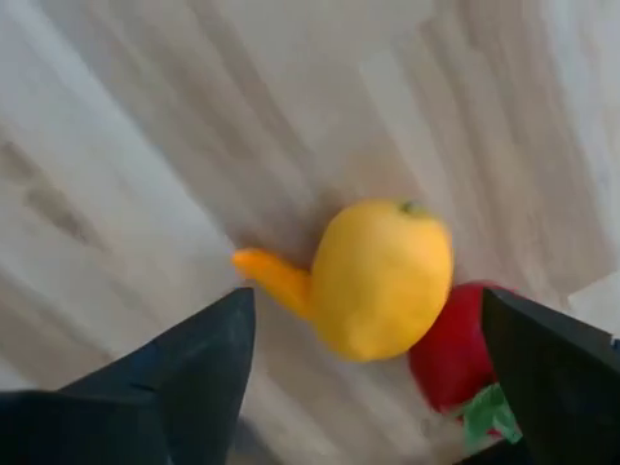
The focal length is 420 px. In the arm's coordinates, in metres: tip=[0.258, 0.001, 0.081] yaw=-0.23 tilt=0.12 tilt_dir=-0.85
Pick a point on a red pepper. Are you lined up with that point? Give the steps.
Red pepper: at (450, 363)
Spot straight below the gripper: (347, 215)
Error right in the image ≈ 0.048 m
Error up in the image ≈ -0.074 m
Image right, in the arm's axes = (cos(yaw), sin(yaw)) = (cos(-0.23), sin(-0.23)) = (0.974, -0.228)
Image up, in the arm's axes = (-sin(yaw), cos(yaw)) = (0.228, 0.974)
Move = error right · image right + error up · image up = 0.048 · (0.974, -0.228) + (-0.074) · (0.228, 0.974) = (0.030, -0.083) m
Target = tip + move = (0.258, 0.001) + (0.030, -0.083) = (0.288, -0.082) m
Distance to move = √(0.030² + (-0.083)²) = 0.088 m
Lined up (within 0.02 m)? 0.088 ≥ 0.02, so no
